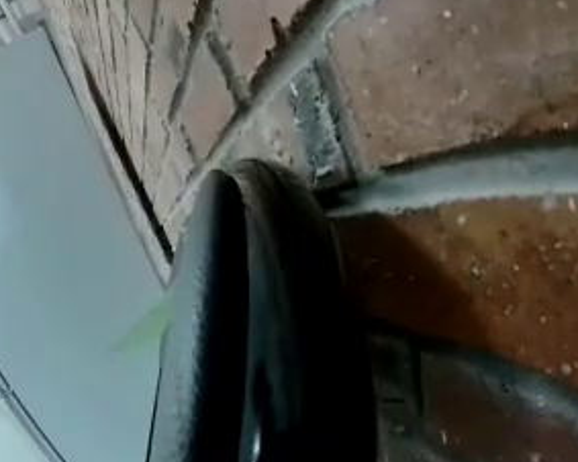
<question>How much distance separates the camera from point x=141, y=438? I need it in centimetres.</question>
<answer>~61.8 centimetres</answer>
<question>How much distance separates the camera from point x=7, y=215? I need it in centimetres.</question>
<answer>~53.3 centimetres</answer>
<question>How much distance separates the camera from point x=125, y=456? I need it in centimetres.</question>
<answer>~59.1 centimetres</answer>
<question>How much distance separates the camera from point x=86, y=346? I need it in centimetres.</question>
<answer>~58.5 centimetres</answer>
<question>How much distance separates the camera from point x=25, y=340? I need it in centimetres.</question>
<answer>~52.0 centimetres</answer>
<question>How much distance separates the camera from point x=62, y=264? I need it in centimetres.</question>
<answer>~57.9 centimetres</answer>
